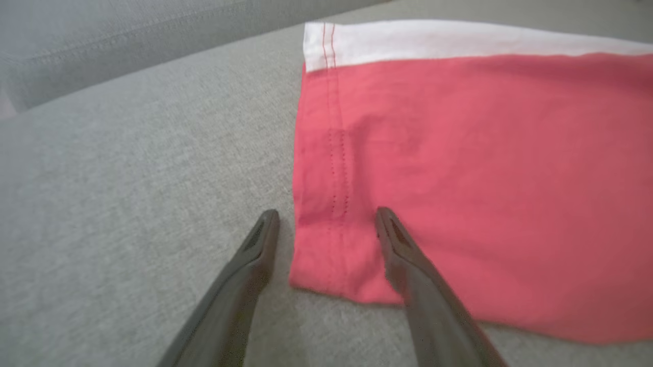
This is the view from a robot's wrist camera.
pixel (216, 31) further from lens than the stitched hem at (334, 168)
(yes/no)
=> yes
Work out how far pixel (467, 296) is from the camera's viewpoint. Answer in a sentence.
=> The distance from the camera to pixel (467, 296) is 8.7cm.
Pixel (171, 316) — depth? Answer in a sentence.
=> The distance between the lens and pixel (171, 316) is 8.6cm.
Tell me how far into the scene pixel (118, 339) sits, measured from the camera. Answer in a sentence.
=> The camera sees pixel (118, 339) at a depth of 8.2cm.
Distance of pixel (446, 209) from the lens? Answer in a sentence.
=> Pixel (446, 209) has a depth from the camera of 10.4cm.
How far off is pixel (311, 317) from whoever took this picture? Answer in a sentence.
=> Pixel (311, 317) has a depth from the camera of 8.8cm.
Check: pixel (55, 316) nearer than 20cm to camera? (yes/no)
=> yes
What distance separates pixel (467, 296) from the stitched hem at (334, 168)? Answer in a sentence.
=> A string stretched from pixel (467, 296) to the stitched hem at (334, 168) would measure 7.0cm.
